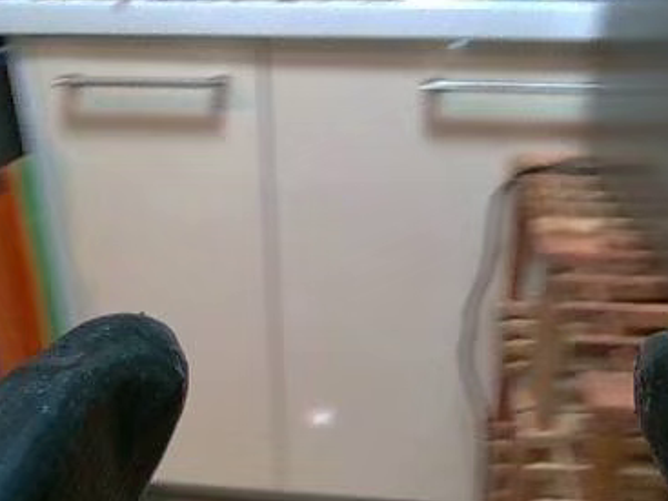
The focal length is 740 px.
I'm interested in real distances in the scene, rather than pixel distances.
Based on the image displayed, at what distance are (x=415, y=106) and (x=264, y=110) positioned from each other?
0.177 metres

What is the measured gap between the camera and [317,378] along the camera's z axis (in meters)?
1.004

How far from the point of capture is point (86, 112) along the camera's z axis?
90.4cm

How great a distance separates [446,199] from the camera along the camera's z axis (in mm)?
883

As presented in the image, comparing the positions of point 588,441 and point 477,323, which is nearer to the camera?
point 588,441

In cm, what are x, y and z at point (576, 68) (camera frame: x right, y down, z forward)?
(26.8, -20.0, 81.3)

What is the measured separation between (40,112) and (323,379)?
49.6 centimetres

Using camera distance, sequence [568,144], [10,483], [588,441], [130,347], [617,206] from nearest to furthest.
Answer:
[10,483] → [130,347] → [588,441] → [617,206] → [568,144]

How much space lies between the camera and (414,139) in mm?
863

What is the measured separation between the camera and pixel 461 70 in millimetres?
831

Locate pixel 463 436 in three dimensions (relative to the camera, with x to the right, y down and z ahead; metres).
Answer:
(0.181, 0.258, 1.009)

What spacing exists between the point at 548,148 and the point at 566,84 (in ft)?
0.240

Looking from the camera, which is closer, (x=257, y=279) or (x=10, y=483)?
(x=10, y=483)

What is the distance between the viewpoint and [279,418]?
1.045 meters

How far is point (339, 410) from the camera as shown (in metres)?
1.021

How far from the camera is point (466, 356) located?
3.137 ft

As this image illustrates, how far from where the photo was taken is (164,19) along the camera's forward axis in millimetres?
849

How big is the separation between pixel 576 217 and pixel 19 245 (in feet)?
2.242

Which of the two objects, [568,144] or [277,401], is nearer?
[568,144]

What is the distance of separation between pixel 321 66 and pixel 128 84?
0.230 meters

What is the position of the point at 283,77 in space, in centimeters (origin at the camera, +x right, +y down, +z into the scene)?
(-5.7, -19.8, 85.8)

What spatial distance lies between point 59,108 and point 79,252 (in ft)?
0.626

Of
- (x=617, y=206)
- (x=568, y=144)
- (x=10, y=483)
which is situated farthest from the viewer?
(x=568, y=144)
